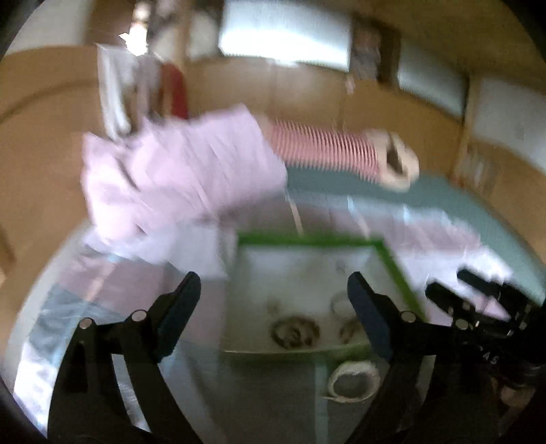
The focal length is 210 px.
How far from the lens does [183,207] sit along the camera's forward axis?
0.418m

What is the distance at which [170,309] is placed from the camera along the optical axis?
77mm

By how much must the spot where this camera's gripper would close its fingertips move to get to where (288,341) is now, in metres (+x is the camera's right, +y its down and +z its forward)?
(0.022, 0.139, 0.124)

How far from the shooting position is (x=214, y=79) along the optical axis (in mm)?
868

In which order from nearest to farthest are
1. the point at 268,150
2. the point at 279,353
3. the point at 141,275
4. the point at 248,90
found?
the point at 279,353, the point at 141,275, the point at 268,150, the point at 248,90

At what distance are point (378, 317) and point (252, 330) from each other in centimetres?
23.8

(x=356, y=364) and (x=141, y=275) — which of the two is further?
(x=141, y=275)

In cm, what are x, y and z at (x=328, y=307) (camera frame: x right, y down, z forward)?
(9.0, 14.7, 31.0)

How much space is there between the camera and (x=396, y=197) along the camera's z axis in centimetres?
72.2

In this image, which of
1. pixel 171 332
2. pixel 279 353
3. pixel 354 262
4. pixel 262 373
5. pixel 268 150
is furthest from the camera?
pixel 268 150

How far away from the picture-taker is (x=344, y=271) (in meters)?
0.383

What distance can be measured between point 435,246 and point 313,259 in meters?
0.405

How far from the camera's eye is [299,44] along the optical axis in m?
0.844

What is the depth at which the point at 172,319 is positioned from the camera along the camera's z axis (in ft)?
0.250

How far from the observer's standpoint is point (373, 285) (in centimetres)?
35.1

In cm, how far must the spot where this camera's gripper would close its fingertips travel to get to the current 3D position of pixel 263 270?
24.3

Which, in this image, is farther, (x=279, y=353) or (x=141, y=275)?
(x=141, y=275)

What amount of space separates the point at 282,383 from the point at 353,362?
0.306ft

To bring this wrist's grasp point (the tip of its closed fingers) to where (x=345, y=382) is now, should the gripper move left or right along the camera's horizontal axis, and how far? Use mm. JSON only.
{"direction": "right", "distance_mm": 96}

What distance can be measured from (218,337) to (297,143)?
78.3 cm

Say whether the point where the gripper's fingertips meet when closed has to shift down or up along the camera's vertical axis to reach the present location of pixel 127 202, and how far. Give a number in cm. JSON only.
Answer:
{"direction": "up", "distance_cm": 6.4}

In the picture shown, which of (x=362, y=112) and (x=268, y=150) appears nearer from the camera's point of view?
(x=268, y=150)

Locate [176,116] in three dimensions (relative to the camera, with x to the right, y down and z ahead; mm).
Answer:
(-454, -467, 830)

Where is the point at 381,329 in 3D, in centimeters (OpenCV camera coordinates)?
(4.4, 4.6, 6.9)

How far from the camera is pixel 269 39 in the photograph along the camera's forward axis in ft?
2.706

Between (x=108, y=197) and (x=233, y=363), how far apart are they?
1.275 feet

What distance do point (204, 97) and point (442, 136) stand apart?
5.086ft
